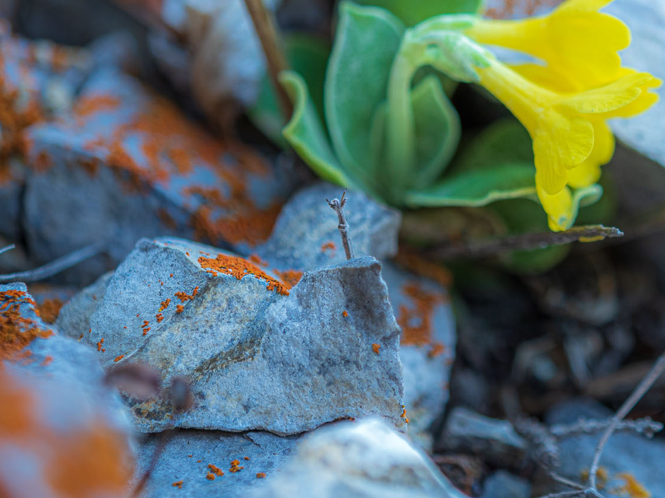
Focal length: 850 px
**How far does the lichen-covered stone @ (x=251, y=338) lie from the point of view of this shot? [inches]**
4.8 inches.

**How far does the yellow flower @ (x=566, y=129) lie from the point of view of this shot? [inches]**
5.1 inches.

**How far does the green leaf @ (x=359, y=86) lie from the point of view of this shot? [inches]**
6.2 inches.

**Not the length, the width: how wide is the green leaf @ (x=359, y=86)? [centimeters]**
1.1 centimeters.

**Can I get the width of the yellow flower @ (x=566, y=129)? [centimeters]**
2.0 centimeters.

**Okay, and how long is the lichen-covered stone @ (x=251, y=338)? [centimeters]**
4.4 centimeters.

